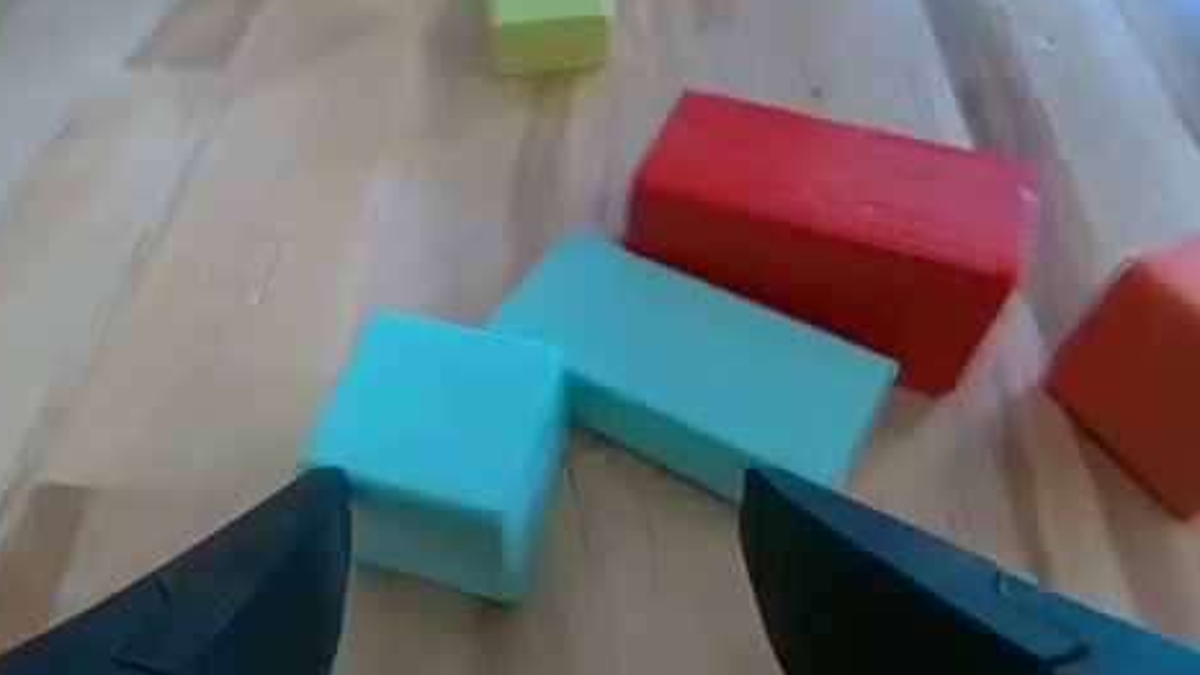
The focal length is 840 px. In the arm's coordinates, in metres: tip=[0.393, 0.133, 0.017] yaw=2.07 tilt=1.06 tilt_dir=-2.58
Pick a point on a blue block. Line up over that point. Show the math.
Blue block: pixel (441, 421)
Going straight down, the gripper lands at: (563, 579)
Error right in the image ≈ -0.015 m
Error up in the image ≈ 0.010 m
Image right, in the arm's axes = (cos(yaw), sin(yaw)) = (cos(2.07), sin(2.07)) = (-0.479, 0.878)
Image up, in the arm's axes = (-sin(yaw), cos(yaw)) = (-0.878, -0.479)
Move = error right × image right + error up × image up = -0.015 × (-0.479, 0.878) + 0.010 × (-0.878, -0.479) = (-0.002, -0.018) m
Goal = tip + move = (0.393, 0.133) + (-0.002, -0.018) = (0.391, 0.115) m
Length of the move = √((-0.002)² + (-0.018)²) = 0.018 m
Already lined up (within 0.02 m)? 0.018 < 0.02, so yes
